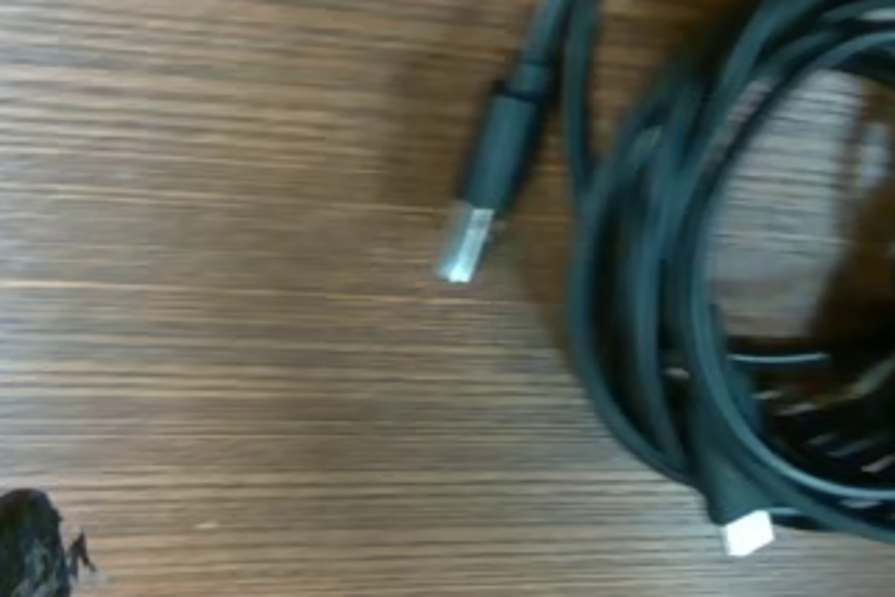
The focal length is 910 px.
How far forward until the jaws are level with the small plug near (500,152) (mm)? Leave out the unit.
48
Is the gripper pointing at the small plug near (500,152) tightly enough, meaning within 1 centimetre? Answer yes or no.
No.
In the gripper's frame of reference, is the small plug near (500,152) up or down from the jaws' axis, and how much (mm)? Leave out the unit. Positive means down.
-26
